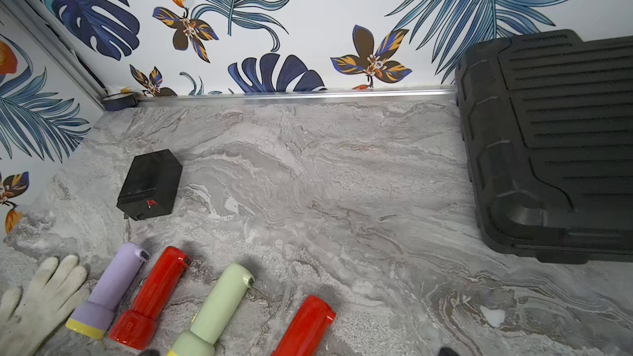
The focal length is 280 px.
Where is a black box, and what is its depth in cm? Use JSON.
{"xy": [146, 197], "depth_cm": 43.3}
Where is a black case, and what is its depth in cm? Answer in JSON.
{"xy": [590, 150], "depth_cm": 26.5}
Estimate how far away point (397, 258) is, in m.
0.34
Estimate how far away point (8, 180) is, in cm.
59.2
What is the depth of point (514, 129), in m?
0.30
